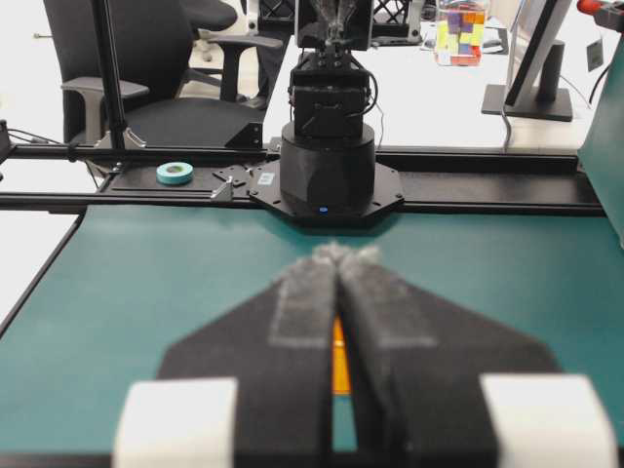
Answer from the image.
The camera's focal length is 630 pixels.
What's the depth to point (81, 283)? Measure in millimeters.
641
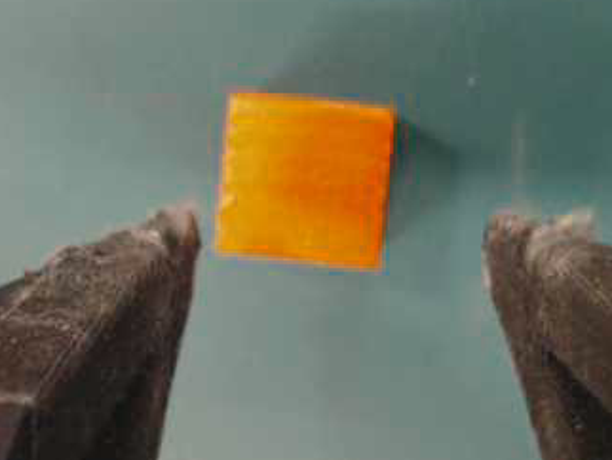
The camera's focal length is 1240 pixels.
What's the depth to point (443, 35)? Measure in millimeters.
199
